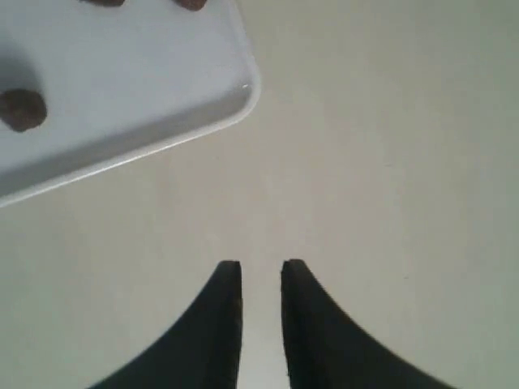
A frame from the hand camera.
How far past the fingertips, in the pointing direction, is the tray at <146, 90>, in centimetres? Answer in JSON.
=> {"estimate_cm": 17.5}
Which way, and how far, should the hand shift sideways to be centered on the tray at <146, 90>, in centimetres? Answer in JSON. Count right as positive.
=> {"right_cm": -7.5}
